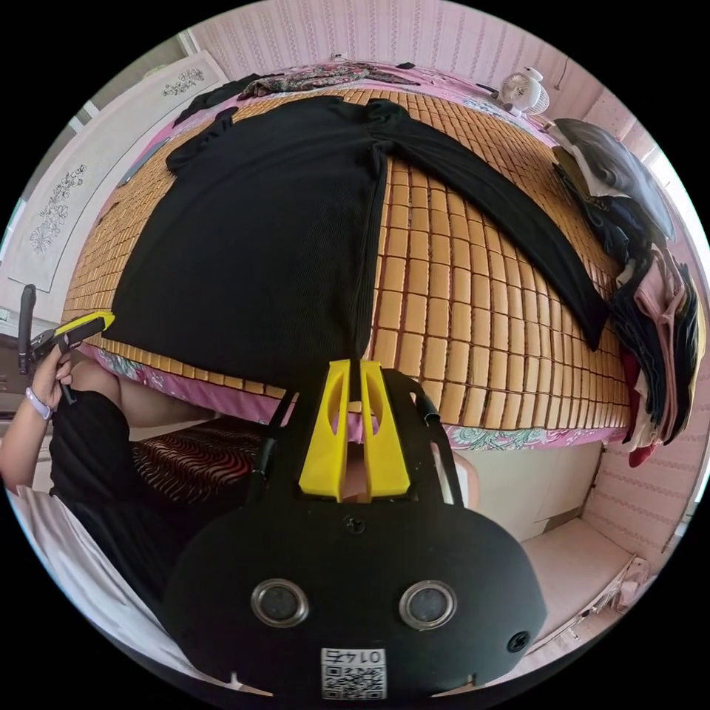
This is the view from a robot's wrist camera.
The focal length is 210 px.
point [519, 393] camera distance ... 180 millimeters
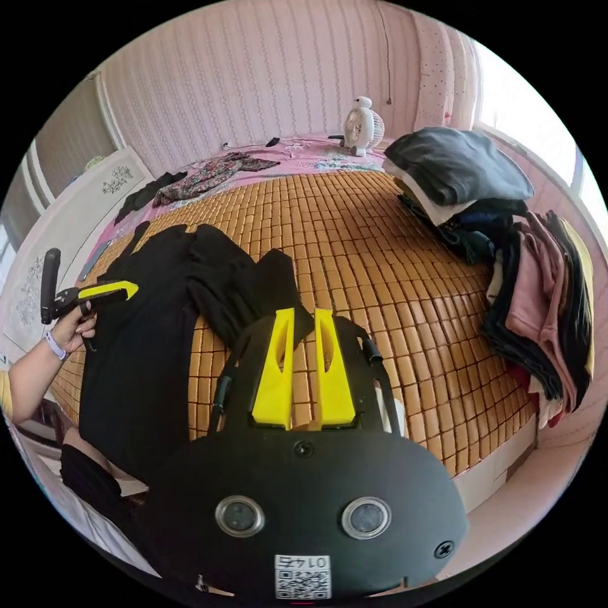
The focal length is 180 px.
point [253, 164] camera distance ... 663 millimeters
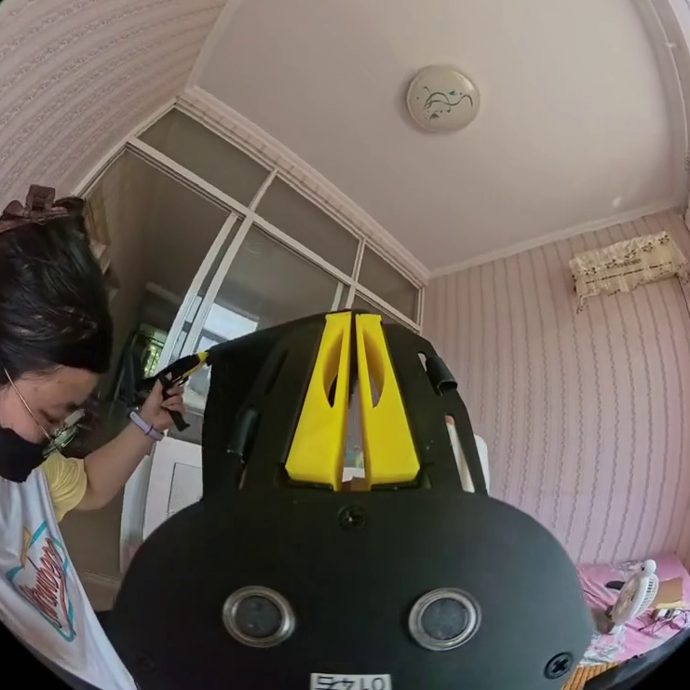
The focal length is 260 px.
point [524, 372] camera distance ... 1744 millimeters
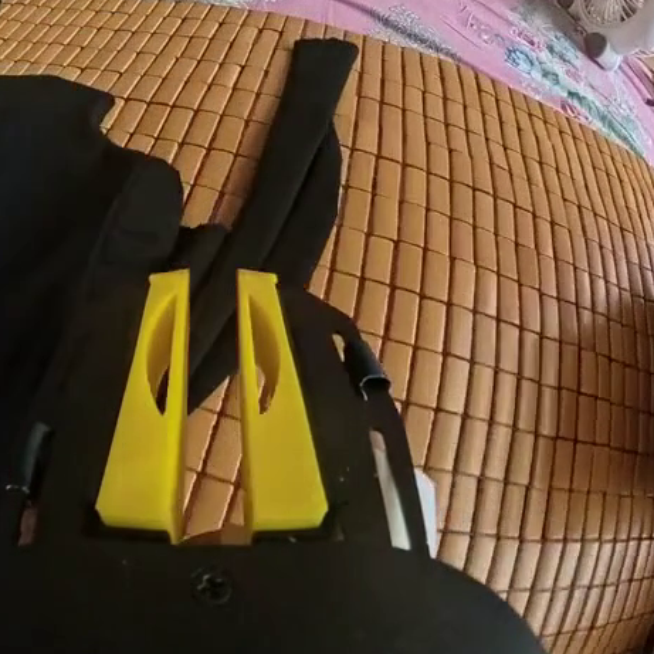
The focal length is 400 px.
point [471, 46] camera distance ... 455 millimeters
